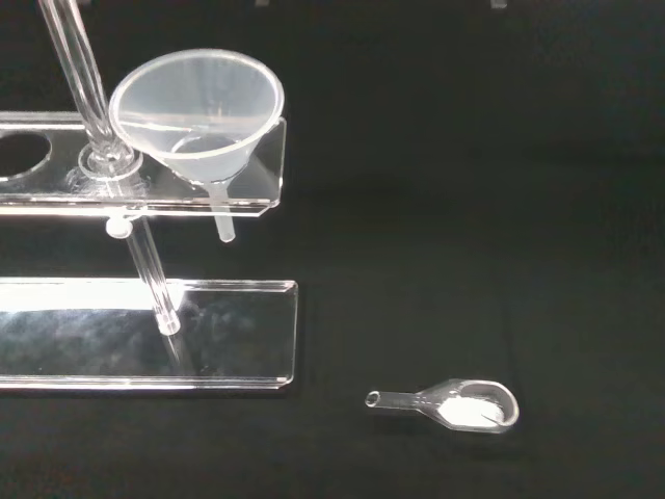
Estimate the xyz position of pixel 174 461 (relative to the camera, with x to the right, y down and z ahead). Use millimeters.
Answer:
(-110, 144, 438)

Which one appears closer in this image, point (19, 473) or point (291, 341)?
point (19, 473)

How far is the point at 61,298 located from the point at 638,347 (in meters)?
0.46

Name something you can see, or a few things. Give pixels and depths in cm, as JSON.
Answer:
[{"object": "funnel", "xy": [198, 115], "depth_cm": 37.3}, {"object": "stand", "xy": [234, 338], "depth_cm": 50.0}]

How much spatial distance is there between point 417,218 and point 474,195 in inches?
2.55

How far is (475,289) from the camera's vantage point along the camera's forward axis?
0.54 metres

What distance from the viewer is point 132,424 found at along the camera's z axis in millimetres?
454

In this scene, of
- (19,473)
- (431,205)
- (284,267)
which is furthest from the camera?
(431,205)

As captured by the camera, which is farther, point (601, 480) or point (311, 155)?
point (311, 155)

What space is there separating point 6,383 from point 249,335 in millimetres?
180

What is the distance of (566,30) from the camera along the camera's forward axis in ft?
2.62

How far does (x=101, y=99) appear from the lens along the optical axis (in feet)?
1.12

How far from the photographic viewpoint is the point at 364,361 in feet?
1.61

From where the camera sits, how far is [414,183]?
0.62 meters

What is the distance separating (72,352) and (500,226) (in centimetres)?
37.9

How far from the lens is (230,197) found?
0.35m

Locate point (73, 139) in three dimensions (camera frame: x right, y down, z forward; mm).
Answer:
(-154, -65, 377)

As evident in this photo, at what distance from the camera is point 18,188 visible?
0.35 meters
